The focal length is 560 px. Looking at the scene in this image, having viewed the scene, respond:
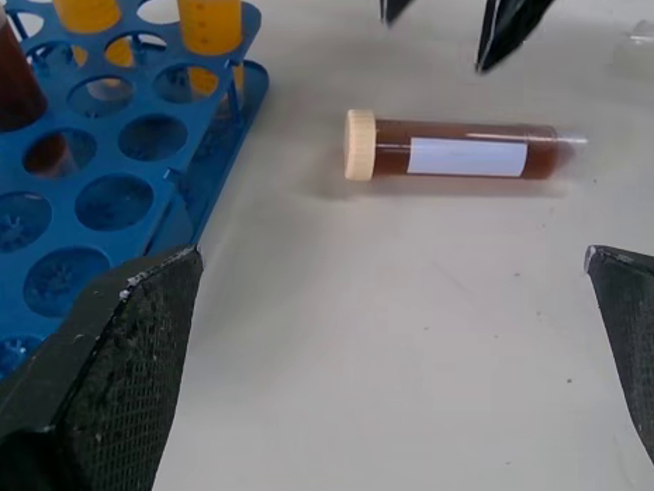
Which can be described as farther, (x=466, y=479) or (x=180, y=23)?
(x=180, y=23)

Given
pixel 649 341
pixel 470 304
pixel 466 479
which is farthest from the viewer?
pixel 470 304

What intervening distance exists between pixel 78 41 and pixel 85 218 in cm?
10.6

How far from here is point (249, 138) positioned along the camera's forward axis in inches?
11.41

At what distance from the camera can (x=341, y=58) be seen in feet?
1.072

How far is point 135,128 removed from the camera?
0.781 feet

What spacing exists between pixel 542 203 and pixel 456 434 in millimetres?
126

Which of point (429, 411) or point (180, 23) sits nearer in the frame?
point (429, 411)

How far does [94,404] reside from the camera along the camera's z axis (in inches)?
2.46

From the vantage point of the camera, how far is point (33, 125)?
0.753 feet

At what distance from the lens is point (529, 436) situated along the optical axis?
0.669 ft

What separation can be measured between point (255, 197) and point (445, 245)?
0.303ft

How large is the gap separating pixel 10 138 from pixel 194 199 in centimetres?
7.8

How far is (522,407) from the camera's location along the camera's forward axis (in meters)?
0.210

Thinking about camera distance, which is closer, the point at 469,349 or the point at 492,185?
the point at 469,349

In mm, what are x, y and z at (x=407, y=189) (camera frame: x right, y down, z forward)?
(40, -28, 273)

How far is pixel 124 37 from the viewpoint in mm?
268

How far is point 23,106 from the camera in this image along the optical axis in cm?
22.3

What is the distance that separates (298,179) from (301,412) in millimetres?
116

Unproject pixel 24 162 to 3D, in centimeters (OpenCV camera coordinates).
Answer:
(-11.9, -3.3, 22.0)

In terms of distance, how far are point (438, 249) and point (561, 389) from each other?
78mm

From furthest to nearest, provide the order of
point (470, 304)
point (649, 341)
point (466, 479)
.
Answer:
point (470, 304)
point (466, 479)
point (649, 341)

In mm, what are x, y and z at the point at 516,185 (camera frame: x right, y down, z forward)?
(96, -31, 276)
